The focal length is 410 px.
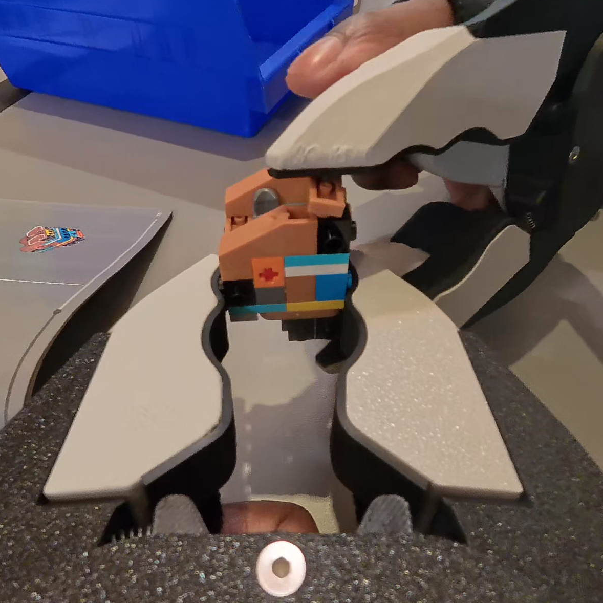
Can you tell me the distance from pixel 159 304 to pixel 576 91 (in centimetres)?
13.8

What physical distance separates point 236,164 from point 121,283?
0.13m

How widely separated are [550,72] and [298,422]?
0.498 ft

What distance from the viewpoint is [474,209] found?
0.518 ft

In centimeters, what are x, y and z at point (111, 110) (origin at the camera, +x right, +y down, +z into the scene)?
(-17.4, -17.3, 35.8)

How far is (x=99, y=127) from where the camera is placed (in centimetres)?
34.0

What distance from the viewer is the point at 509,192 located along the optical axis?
15.4 cm

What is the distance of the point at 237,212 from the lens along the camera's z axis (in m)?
0.11

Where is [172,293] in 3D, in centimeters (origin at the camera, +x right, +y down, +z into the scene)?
(-3.4, -0.3, 10.5)

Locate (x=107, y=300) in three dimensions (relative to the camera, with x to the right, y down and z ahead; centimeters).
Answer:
(-10.8, -0.1, 22.2)

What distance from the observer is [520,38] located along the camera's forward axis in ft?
0.34

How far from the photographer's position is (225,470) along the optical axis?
7.8 centimetres

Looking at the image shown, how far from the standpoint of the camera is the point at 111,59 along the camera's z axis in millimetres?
315

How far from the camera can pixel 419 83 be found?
0.09 meters

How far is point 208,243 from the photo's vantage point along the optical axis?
251 millimetres
